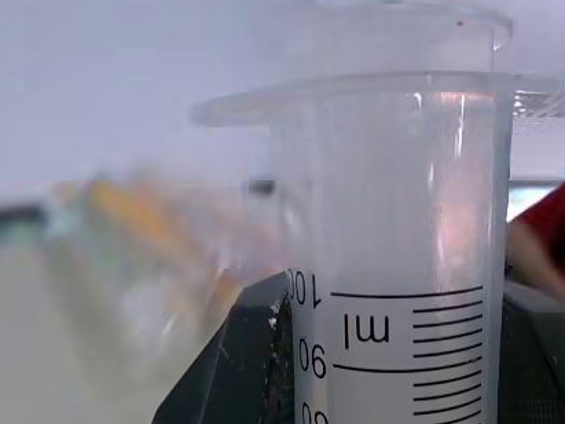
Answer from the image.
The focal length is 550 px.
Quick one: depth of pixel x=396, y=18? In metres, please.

0.080 m.

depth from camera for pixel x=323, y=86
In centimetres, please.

7.9 cm.

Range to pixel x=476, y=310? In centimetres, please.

7.7 cm.

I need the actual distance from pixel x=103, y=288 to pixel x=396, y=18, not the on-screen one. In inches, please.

15.8 in.

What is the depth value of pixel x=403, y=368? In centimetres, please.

7.6 cm.

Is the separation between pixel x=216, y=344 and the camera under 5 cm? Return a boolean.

False

